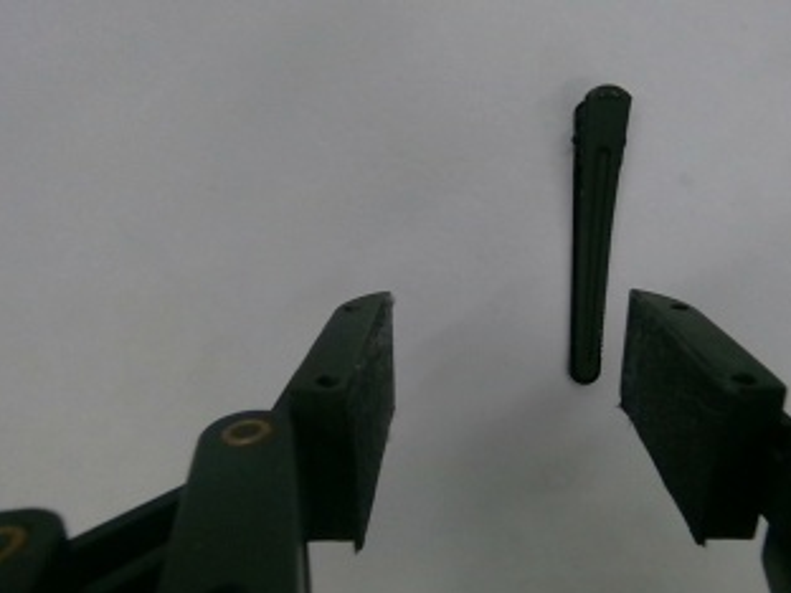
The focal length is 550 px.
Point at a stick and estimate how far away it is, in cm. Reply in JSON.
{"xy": [597, 229], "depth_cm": 15.0}
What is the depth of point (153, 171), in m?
0.16
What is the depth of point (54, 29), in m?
0.16
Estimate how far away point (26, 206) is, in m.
0.16
